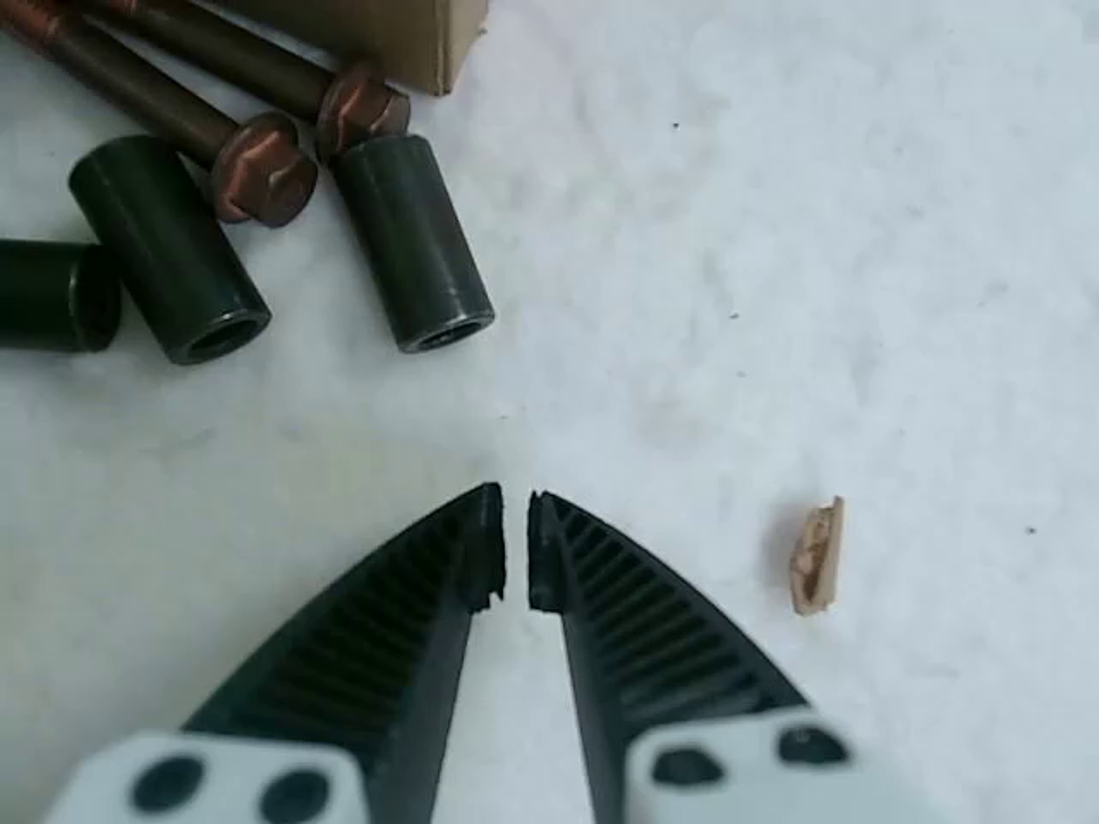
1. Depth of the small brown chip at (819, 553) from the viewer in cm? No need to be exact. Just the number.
14
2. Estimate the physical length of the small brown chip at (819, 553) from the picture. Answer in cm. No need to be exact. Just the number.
2
